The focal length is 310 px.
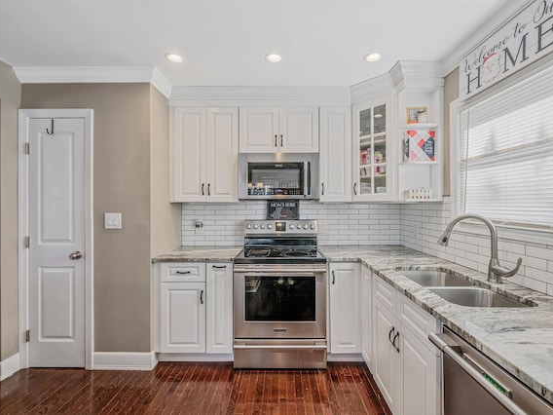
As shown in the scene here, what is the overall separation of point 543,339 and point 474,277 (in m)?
0.87

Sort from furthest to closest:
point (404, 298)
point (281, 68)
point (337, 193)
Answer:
point (337, 193) > point (281, 68) > point (404, 298)

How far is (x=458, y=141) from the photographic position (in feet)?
7.54

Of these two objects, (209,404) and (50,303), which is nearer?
(209,404)

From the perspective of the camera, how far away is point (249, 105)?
2972 millimetres

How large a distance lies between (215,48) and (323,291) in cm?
207

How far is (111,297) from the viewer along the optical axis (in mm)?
2588

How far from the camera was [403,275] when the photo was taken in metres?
2.02

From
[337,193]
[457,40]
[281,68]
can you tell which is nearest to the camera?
[457,40]

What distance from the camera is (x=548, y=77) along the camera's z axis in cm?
150

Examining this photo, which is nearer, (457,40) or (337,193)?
(457,40)

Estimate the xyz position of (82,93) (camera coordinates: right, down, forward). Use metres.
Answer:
(-1.63, -0.96, 2.60)

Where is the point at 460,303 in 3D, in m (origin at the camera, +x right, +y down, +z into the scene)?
(1.05, 0.55, 1.72)

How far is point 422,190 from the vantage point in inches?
99.5

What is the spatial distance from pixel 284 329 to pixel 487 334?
5.73 feet

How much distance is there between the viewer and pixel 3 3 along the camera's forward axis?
1759 mm

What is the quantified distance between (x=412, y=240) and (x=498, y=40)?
178cm

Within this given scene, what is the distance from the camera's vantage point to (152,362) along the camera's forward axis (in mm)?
2582

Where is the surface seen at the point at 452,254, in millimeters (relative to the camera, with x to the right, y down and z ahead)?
(1338, 359, 2300)

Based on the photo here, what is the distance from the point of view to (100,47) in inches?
87.7

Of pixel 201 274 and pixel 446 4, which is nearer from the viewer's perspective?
pixel 446 4

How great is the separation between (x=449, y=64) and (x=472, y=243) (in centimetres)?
138

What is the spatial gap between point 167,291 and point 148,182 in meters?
0.95
